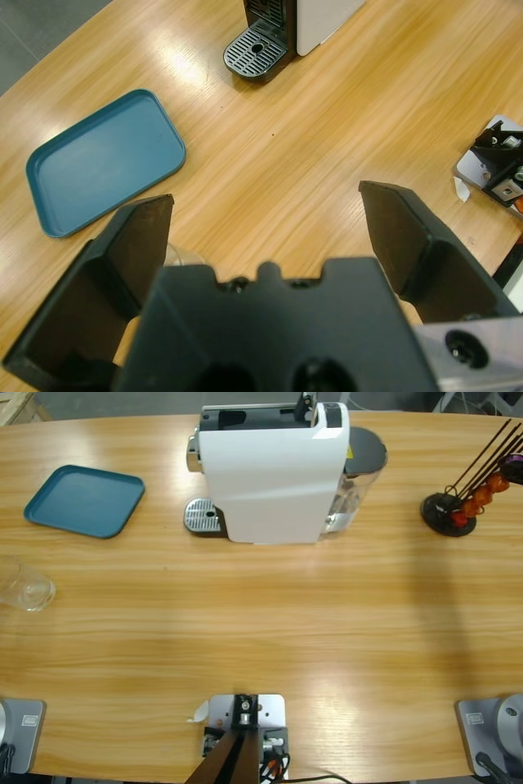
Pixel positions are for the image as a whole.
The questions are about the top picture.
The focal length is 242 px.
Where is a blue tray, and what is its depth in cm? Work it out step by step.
Pixel: (102, 159)
Opposite edges: (35, 203), (170, 121)
Size in pixels = sqrt((170 - 35)**2 + (203 - 121)**2) = 158 px
Real size ~ 24.4 cm
Distance = focal length * real size / size in pixels = 242 * 24.4 / 158 = 37.4 cm
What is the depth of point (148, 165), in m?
0.369
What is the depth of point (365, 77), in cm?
36.7
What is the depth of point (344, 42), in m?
0.389
